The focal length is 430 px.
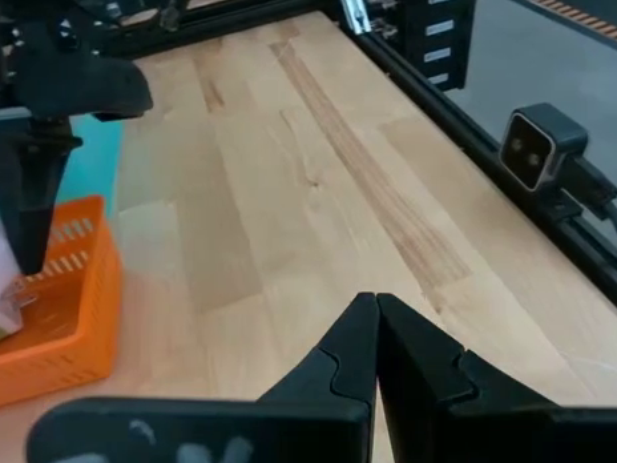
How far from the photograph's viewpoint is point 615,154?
1.470 meters

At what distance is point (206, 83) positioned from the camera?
0.501 meters

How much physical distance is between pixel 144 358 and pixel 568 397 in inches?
9.19

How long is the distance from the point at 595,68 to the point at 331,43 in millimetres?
1919

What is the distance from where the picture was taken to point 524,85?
1.858 metres

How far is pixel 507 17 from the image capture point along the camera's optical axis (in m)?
2.377

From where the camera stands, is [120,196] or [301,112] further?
[301,112]

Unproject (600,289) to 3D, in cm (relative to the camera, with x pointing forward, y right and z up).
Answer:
(25.2, 17.7, -3.5)

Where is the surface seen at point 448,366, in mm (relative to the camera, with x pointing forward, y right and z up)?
(67, 22, -21)

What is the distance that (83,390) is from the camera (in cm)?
24.9

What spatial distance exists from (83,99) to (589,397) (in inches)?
11.06

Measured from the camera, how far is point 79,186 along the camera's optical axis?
0.321 meters

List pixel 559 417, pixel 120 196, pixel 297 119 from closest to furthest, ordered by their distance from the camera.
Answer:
1. pixel 559 417
2. pixel 120 196
3. pixel 297 119

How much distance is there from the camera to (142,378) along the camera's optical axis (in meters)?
0.249

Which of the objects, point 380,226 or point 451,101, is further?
point 451,101

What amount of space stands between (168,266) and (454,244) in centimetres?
19.9

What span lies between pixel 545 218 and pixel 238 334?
0.216m

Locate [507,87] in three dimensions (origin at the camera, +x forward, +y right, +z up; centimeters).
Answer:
(186.7, 87.7, 63.6)

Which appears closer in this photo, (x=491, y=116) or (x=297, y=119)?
(x=297, y=119)

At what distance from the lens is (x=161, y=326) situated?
0.893 ft

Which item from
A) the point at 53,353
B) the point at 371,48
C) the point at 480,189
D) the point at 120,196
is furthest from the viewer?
the point at 371,48

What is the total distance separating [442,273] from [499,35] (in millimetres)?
2411

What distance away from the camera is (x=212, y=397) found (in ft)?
0.771
